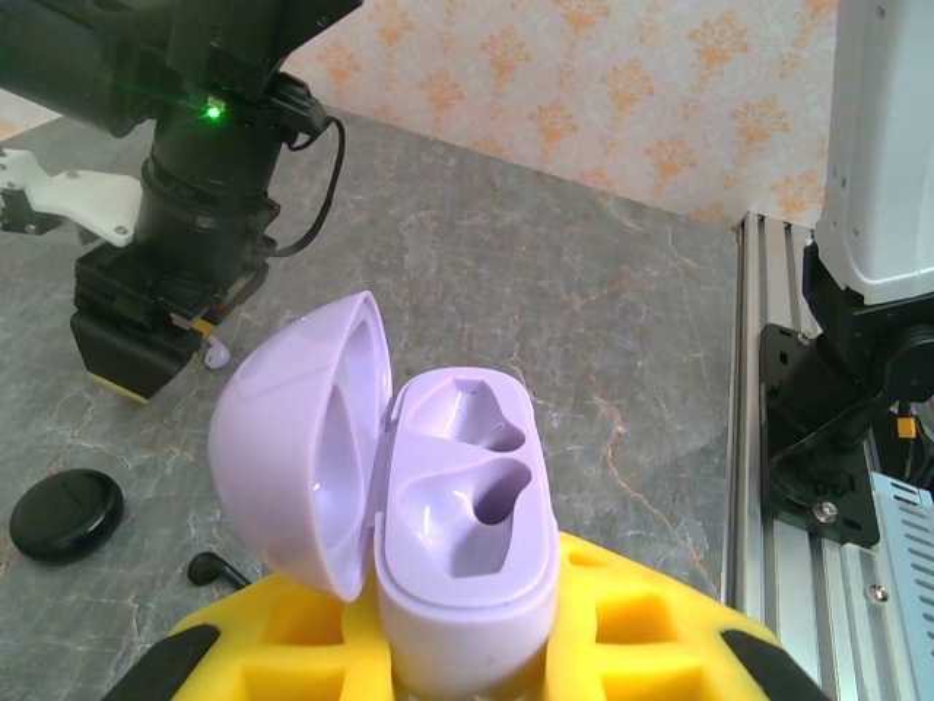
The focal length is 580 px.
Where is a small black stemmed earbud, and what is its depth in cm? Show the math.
Pixel: (206, 565)
Edges: (187, 568), (238, 571)
Span in pixels = √((238 − 187)² + (571 − 568)²) = 51 px
True span ≈ 2.5 cm
Distance = focal length × true span / span in pixels = 580 × 2.5 / 51 = 28.4 cm
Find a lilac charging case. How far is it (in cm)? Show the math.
Pixel: (336, 473)
Edges: (256, 351), (553, 616)
Span in pixels = √((553 − 256)² + (616 − 351)²) = 398 px
True span ≈ 4.3 cm
Distance = focal length × true span / span in pixels = 580 × 4.3 / 398 = 6.3 cm
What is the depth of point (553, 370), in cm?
43.2
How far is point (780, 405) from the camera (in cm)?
42.0
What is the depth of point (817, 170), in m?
0.603
